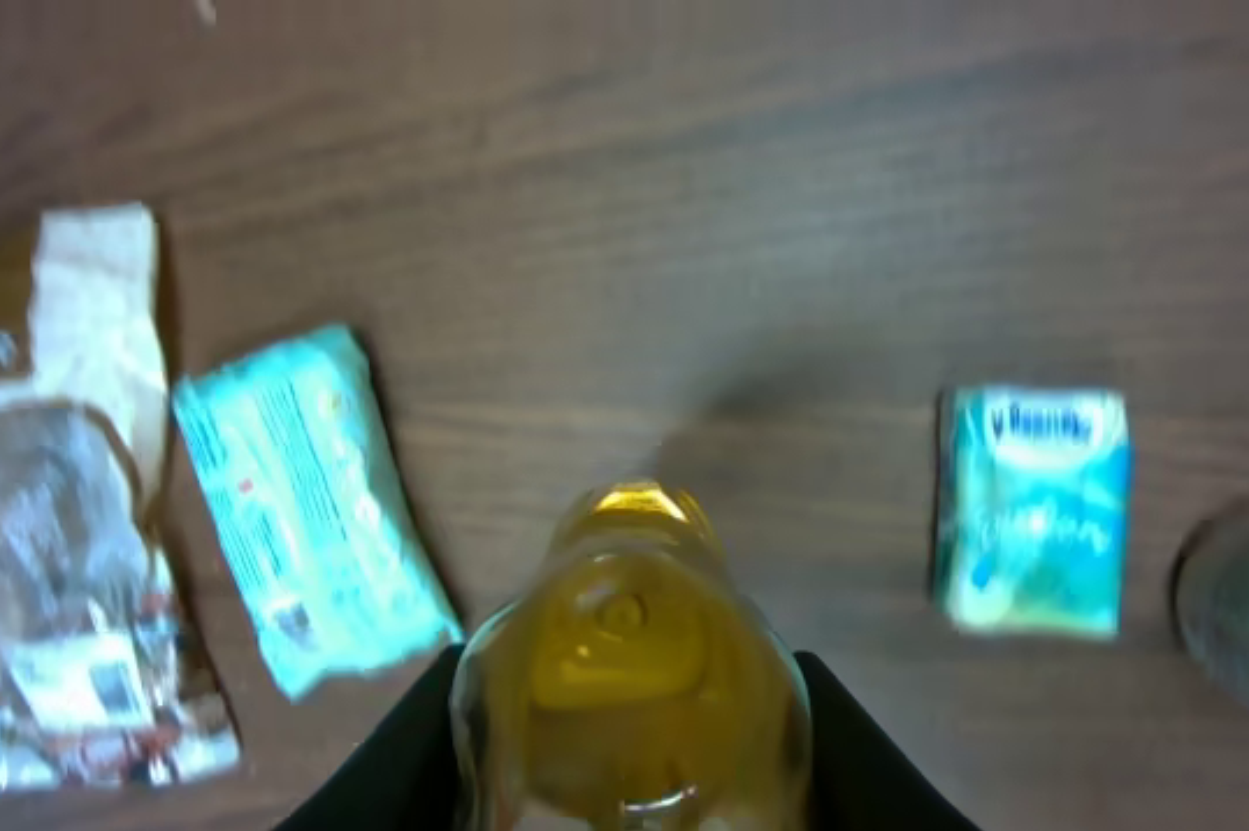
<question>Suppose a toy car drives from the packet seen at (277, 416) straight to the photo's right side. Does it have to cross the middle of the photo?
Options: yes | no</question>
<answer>yes</answer>
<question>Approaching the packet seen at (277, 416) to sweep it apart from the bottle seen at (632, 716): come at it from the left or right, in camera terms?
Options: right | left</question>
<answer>right</answer>
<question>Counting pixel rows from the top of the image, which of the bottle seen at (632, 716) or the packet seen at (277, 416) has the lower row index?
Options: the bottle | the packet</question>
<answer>the packet</answer>
